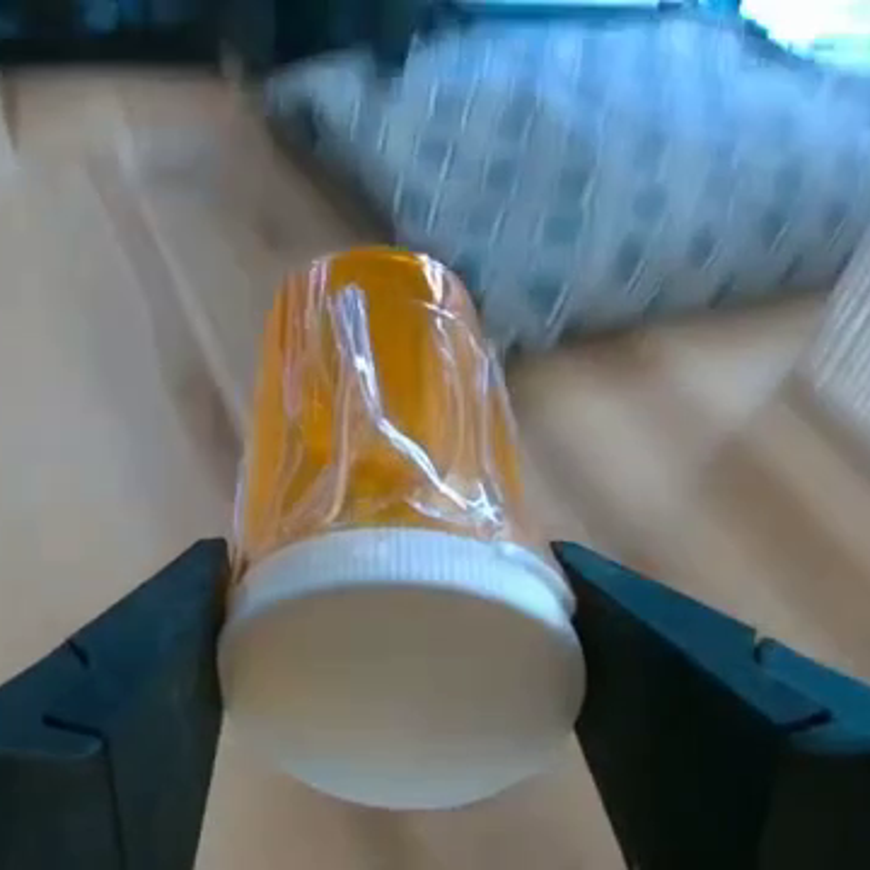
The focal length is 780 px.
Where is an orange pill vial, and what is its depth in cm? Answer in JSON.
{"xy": [399, 651], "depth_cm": 8.4}
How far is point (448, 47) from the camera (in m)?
0.383
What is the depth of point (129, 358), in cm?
26.1
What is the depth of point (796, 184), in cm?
32.1
